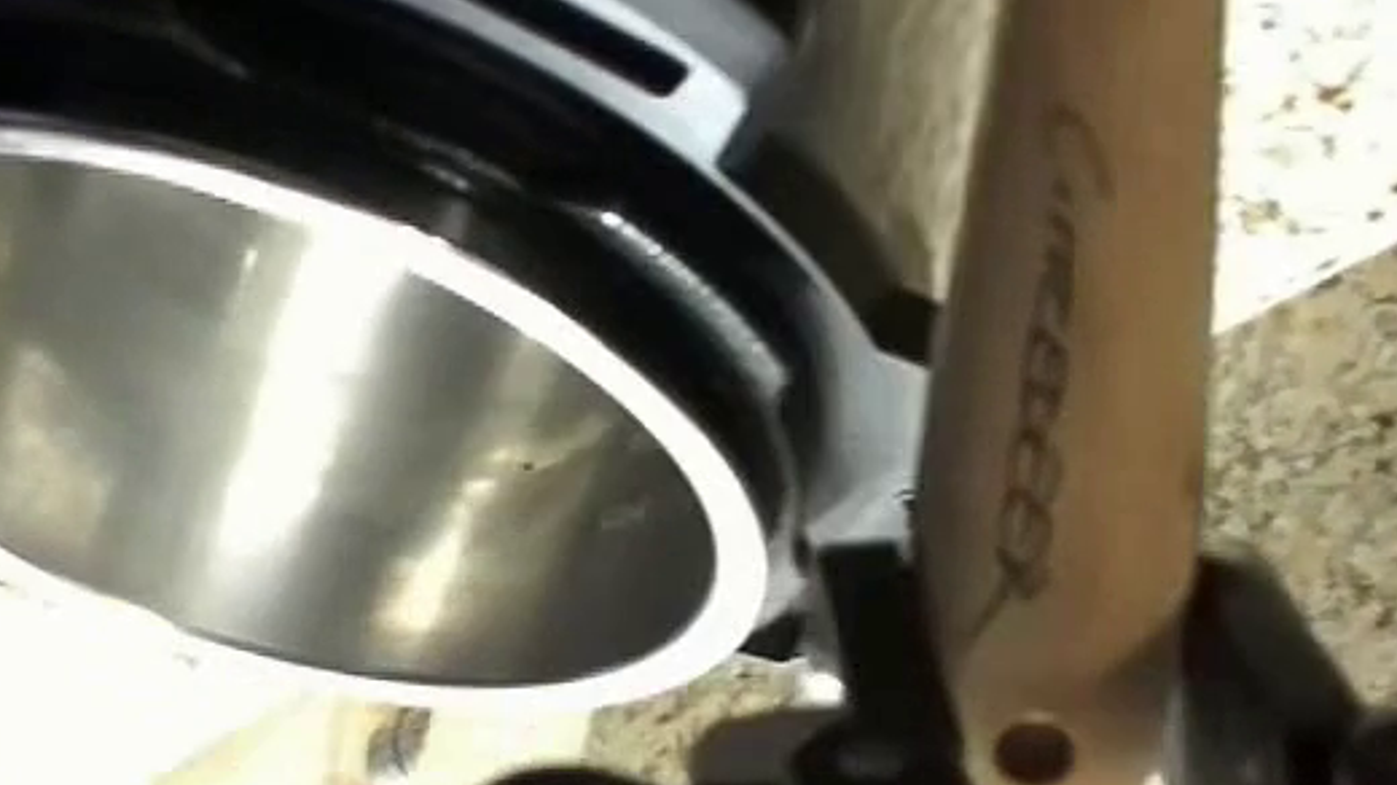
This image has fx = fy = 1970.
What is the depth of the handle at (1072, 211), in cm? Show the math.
Real size ≈ 1.8 cm
Endpoints: (966, 205), (1212, 221)
Apparent size = √((1212 - 966)² + (221 - 205)²) = 247 px
Distance from the camera = focal length × real size / apparent size = 1970 × 1.8 / 247 = 14.4 cm
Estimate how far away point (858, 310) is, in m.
0.310
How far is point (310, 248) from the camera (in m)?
0.411
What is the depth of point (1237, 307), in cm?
60.5
